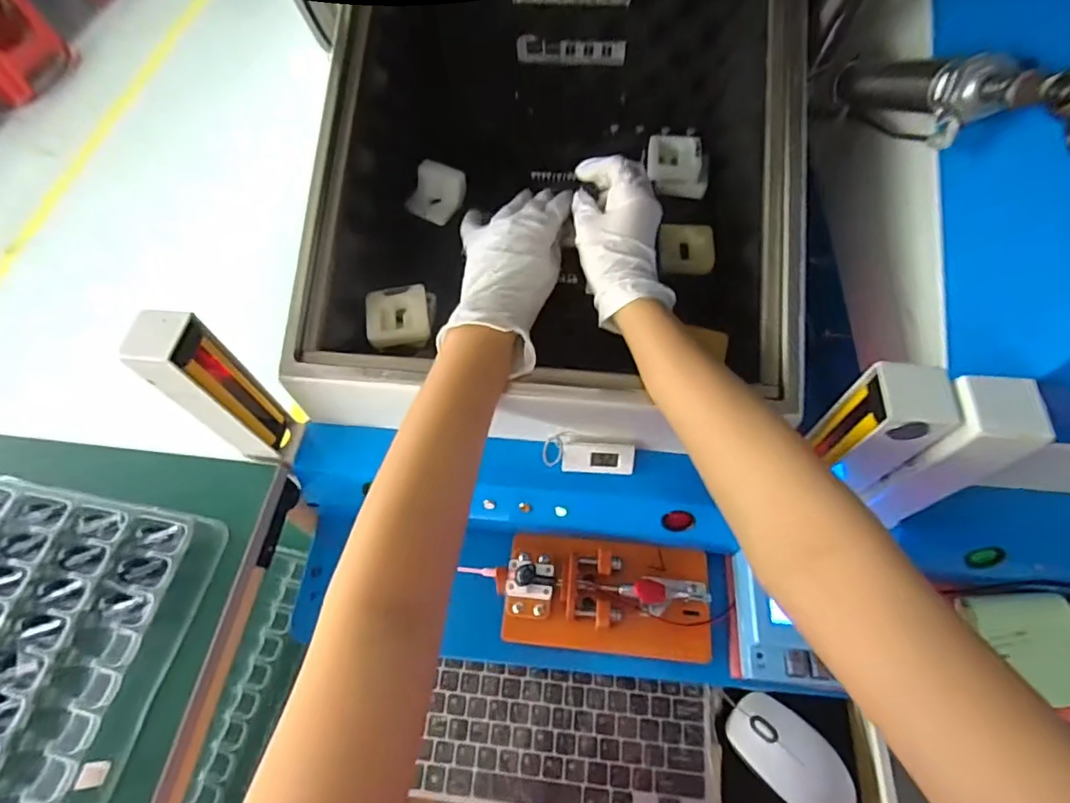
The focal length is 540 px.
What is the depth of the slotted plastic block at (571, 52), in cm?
56.3
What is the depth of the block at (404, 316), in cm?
45.4
